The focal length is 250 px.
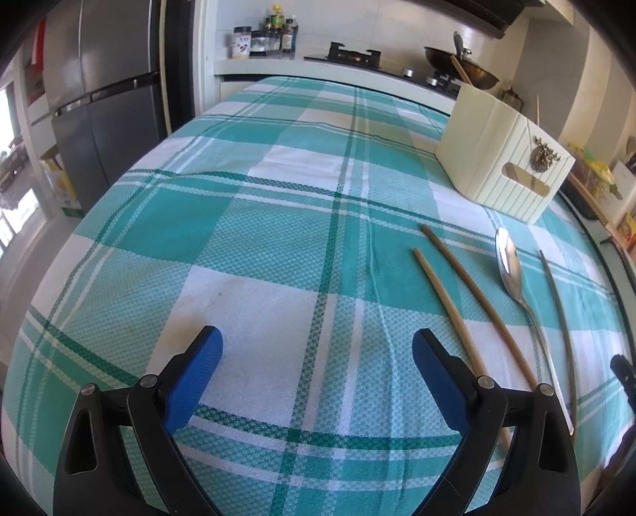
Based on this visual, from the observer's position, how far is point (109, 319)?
0.344 feet

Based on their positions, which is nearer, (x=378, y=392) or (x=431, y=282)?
(x=378, y=392)

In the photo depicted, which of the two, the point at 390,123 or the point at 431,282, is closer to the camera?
the point at 431,282

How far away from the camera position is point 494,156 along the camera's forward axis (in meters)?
0.192

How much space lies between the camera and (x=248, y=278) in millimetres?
139

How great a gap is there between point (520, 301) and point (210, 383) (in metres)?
0.232

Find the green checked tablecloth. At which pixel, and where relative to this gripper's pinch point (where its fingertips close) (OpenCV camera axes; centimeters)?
[278, 222], offset (-2.7, -6.4, 4.0)

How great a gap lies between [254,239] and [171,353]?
9.0 centimetres

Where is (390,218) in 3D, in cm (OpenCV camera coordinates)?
(6.0, -3.6, 19.2)

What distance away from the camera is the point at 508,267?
15.9cm

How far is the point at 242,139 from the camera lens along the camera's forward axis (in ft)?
0.817

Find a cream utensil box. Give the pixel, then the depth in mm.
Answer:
(505,158), 188 mm

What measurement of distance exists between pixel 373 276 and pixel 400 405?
8.0 cm

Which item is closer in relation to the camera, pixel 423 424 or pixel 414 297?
pixel 423 424

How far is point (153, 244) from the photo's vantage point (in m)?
0.143

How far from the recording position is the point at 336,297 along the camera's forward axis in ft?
0.455

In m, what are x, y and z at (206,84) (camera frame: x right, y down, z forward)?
(-0.312, -0.509, 0.511)

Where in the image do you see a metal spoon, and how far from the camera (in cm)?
(512, 270), 15.8 cm

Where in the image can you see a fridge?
(103, 99)

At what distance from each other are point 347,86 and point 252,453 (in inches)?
28.07

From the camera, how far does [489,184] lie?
0.217 meters
